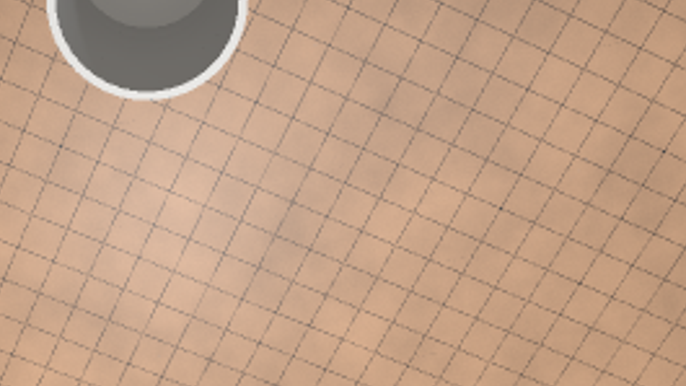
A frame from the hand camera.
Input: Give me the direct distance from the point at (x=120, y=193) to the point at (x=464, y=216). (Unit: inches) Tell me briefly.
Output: 6.3 in or so.
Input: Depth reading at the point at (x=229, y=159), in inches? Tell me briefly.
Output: 19.5 in, roughly.
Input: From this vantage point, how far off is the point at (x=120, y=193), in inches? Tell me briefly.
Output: It's 19.4 in away.
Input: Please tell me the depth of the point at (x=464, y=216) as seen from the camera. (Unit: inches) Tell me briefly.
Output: The camera is 20.7 in from the point at (x=464, y=216).
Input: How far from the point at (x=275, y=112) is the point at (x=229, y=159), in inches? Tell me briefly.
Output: That's roughly 1.2 in.
